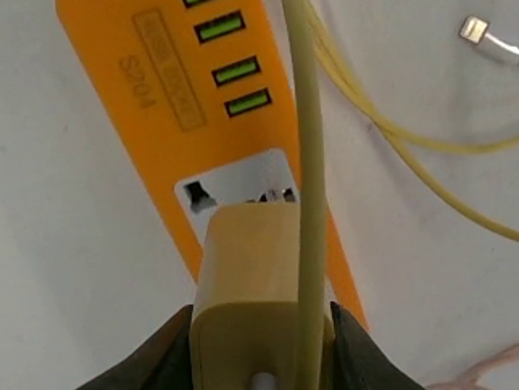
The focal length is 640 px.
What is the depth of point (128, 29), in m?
0.157
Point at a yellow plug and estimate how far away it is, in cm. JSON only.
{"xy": [245, 308], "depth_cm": 11.4}
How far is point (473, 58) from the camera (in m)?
0.206
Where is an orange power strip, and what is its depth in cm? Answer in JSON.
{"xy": [158, 2], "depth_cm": 15.5}
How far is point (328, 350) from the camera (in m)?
0.124
